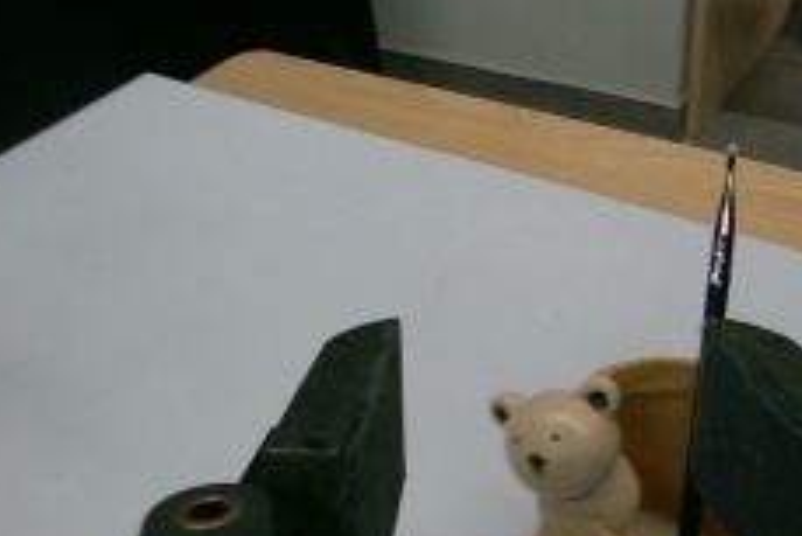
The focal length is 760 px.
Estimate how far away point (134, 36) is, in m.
1.326
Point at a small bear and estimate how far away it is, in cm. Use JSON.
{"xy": [565, 450], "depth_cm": 17.1}
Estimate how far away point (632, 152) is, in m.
0.468
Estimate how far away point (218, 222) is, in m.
0.428
